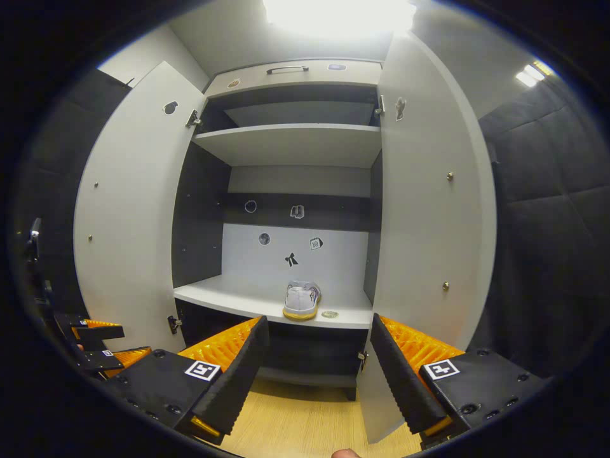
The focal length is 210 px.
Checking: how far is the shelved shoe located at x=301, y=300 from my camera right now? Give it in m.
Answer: I'd estimate 0.351 m.
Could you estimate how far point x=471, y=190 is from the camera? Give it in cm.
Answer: Around 10.2 cm.
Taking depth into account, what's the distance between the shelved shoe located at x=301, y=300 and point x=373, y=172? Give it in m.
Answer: Around 0.452 m.
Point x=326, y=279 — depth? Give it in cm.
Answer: Somewhere near 61.6 cm.
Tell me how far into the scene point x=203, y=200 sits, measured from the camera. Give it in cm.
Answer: 52.8 cm, roughly.
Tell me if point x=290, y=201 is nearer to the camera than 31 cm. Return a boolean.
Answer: false
